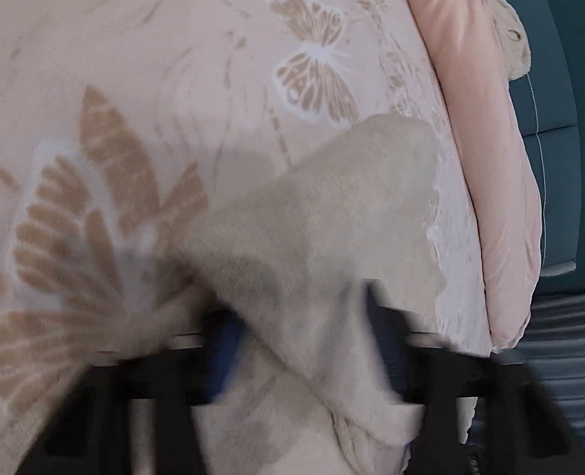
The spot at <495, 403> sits 5.0 centimetres from the camera.
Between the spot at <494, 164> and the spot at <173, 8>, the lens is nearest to the spot at <173, 8>.
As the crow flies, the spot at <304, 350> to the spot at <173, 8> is 17.6 centimetres.
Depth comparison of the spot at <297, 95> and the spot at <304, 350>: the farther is the spot at <297, 95>.
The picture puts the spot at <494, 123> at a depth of 48.7 centimetres.
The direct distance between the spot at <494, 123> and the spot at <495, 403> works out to 65.7 centimetres.
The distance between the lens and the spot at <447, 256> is 40.9 centimetres.
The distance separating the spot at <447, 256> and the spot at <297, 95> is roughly 36.6 centimetres.
